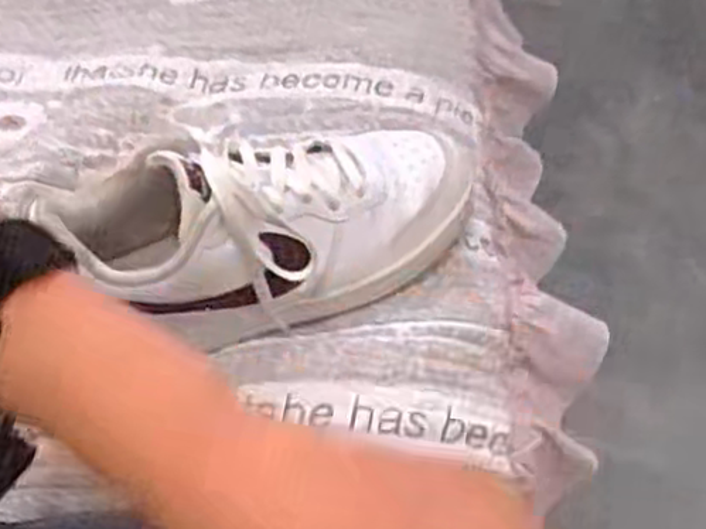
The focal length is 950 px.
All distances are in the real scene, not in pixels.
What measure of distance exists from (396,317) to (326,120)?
156 mm

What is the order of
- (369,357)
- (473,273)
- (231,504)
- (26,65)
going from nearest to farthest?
(231,504)
(369,357)
(473,273)
(26,65)

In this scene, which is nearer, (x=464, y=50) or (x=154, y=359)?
(x=154, y=359)

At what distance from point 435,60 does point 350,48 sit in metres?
0.064

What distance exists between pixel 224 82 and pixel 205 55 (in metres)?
0.028

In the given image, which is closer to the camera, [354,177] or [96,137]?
[354,177]

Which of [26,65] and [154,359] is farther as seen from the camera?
[26,65]

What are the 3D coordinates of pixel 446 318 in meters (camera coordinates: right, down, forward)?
(0.053, 0.031, 0.534)

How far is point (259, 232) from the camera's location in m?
0.481

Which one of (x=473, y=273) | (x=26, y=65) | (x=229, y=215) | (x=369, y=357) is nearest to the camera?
(x=229, y=215)

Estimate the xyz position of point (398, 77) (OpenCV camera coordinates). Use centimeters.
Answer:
(3.1, -12.9, 65.2)

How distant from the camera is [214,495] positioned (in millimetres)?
284

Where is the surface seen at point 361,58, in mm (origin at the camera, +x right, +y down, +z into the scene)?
(6, -142, 658)

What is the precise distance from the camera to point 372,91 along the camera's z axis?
64.1cm

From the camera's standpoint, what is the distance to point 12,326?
280 mm

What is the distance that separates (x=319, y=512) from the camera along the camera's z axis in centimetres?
27.9

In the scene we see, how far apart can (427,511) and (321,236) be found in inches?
9.86

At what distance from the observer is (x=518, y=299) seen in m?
0.567

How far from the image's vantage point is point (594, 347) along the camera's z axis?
58.4 cm

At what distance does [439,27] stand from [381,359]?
0.989ft

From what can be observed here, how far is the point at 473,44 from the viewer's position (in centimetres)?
71.6

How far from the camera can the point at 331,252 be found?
51.0cm

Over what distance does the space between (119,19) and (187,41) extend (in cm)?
5.8
